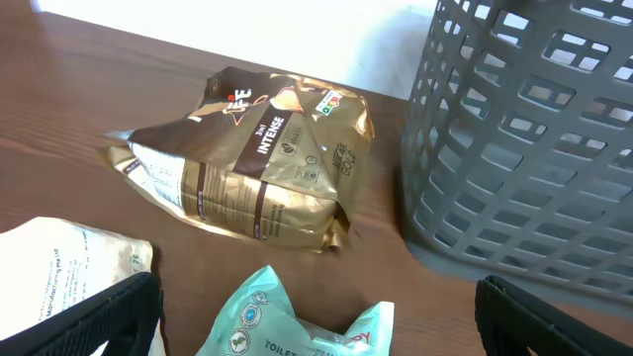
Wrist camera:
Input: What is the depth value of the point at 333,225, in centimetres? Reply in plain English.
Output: The point at 333,225 lies at roughly 27.3 cm from the camera.
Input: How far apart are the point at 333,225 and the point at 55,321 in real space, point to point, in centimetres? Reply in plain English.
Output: The 3D distance between the point at 333,225 and the point at 55,321 comes to 21.9 cm.
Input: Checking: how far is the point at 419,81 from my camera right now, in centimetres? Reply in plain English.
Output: The distance between the lens and the point at 419,81 is 35.4 cm.
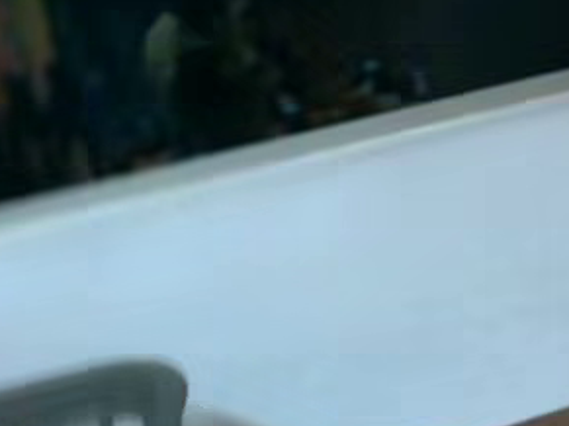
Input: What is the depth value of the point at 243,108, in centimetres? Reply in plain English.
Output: The point at 243,108 lies at roughly 67.5 cm from the camera.
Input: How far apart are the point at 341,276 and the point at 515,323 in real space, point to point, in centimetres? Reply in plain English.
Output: The 3D distance between the point at 341,276 and the point at 515,323 comes to 21.1 cm.
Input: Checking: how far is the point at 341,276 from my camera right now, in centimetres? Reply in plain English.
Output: The distance between the lens and the point at 341,276 is 65.6 cm.
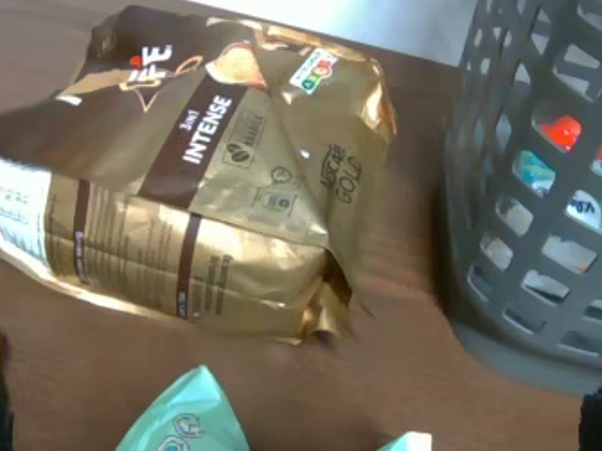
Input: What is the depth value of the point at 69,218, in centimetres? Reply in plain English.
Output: The point at 69,218 lies at roughly 26.2 cm from the camera.
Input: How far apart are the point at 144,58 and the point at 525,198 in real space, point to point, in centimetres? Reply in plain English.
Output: The 3D distance between the point at 144,58 and the point at 525,198 comes to 25.7 cm.
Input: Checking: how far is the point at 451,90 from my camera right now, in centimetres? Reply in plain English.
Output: The distance between the lens and the point at 451,90 is 56.0 cm.
